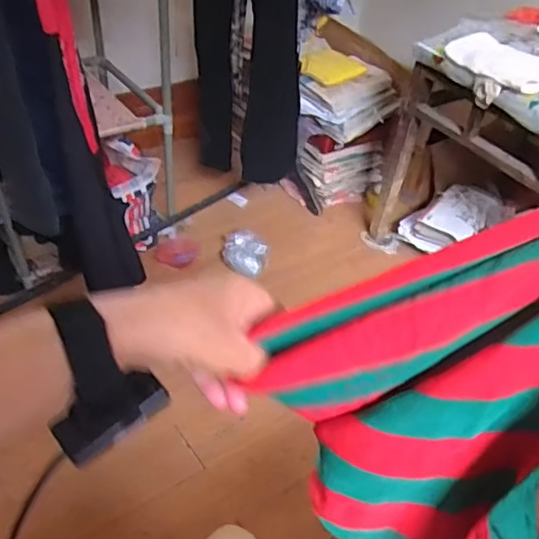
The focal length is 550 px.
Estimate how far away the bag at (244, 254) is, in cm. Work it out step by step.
Opposite edges: (244, 229), (244, 276)
Physical size ≈ 15.5 cm
Apparent size = 276 - 229 = 47 px
Depth = focal length × physical size / apparent size = 550 × 15.5 / 47 = 181.4 cm
